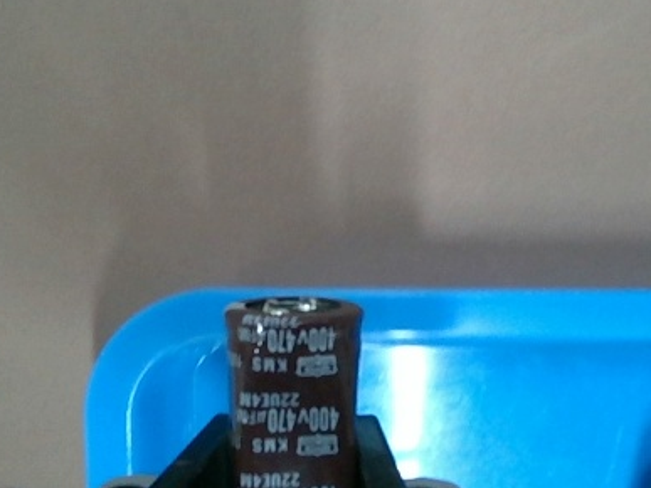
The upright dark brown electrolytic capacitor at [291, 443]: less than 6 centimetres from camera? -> No.
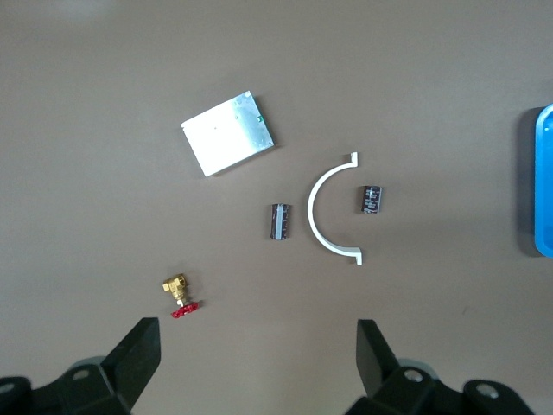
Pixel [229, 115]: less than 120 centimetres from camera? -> Yes.
